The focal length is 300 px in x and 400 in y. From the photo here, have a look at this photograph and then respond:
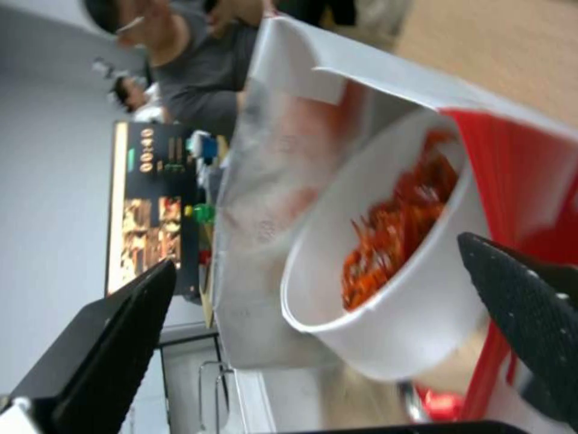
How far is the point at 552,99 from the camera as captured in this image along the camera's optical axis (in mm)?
322

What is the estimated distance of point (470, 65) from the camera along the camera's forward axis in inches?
15.68

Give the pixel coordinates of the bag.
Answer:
(530, 175)

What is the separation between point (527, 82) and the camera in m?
0.342

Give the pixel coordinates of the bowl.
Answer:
[315, 256]

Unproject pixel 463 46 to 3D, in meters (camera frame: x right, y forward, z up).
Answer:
(0.242, 0.406, 0.178)

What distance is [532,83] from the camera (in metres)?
0.338

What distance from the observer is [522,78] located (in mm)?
346

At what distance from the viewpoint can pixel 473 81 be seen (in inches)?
15.56

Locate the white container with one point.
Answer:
(391, 326)

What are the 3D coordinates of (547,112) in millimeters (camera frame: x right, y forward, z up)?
(286, 325, 88)

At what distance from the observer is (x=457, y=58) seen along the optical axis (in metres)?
0.413

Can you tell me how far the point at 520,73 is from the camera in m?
0.348
